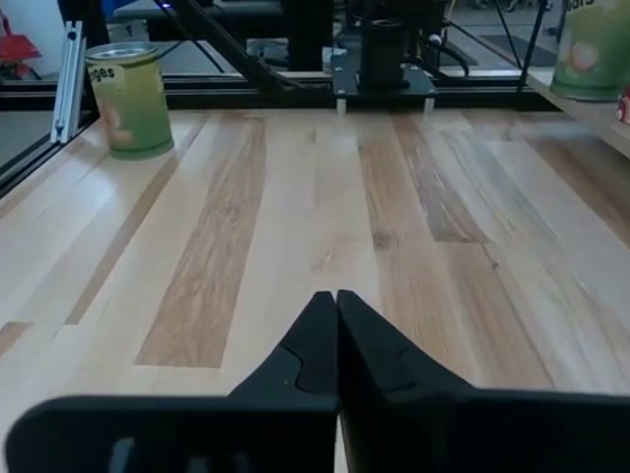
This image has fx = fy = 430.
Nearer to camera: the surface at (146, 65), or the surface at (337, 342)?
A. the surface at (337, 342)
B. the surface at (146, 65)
A
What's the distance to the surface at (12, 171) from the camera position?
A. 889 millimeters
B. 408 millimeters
B
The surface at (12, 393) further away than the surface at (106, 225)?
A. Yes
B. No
B
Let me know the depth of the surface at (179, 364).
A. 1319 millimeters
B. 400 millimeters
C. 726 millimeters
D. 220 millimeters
D
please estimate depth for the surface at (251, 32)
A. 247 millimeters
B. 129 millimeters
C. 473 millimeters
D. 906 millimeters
D
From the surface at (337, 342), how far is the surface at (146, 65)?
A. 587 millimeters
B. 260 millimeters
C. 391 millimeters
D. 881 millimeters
C
